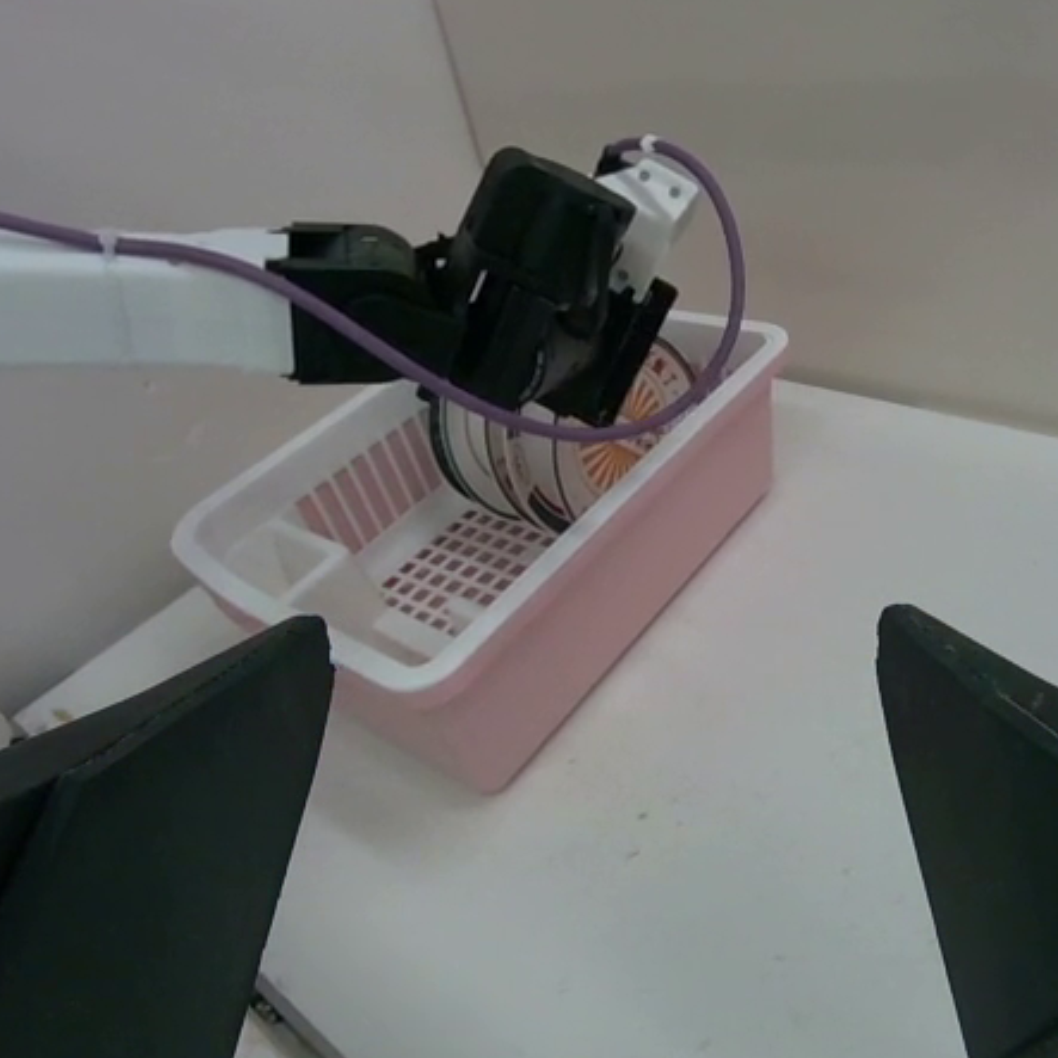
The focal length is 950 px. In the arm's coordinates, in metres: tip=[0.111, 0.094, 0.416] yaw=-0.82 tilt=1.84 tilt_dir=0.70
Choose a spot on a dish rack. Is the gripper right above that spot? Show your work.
Dish rack: pixel (517, 631)
Spot straight below the gripper: below the image
Gap right in the image ≈ -0.117 m
Gap up in the image ≈ 0.306 m
Image right, in the arm's axes = (cos(yaw), sin(yaw)) = (cos(-0.82), sin(-0.82)) = (0.682, -0.731)
Image up, in the arm's axes = (-sin(yaw), cos(yaw)) = (0.731, 0.682)
Move = gap right × image right + gap up × image up = -0.117 × (0.682, -0.731) + 0.306 × (0.731, 0.682) = (0.144, 0.294) m
New position = tip + move = (0.111, 0.094) + (0.144, 0.294) = (0.255, 0.388) m
Length of the move = √(0.144² + 0.294²) = 0.327 m
Lined up (within 0.02 m)? 0.327 ≥ 0.02, so no
